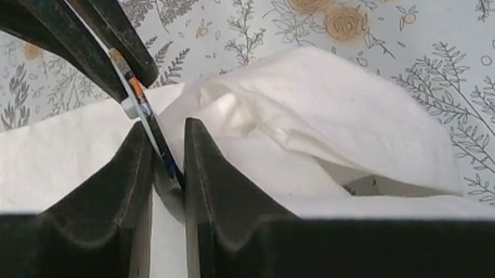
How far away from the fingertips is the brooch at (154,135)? Around 0.9 in
